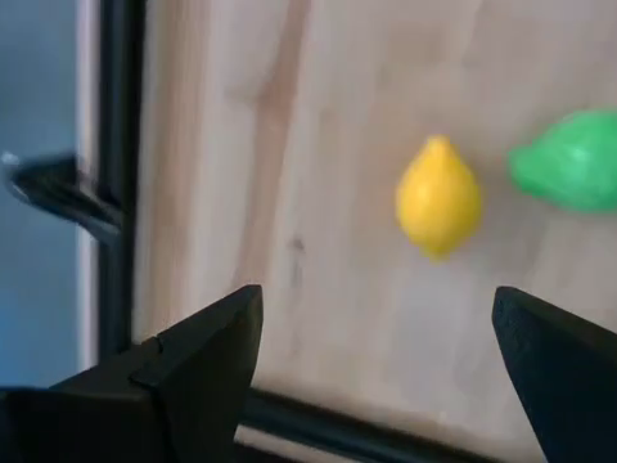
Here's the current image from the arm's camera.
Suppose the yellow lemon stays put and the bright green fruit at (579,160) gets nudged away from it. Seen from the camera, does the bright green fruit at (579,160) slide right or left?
Right.
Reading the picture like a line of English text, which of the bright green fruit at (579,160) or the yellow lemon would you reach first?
The yellow lemon.
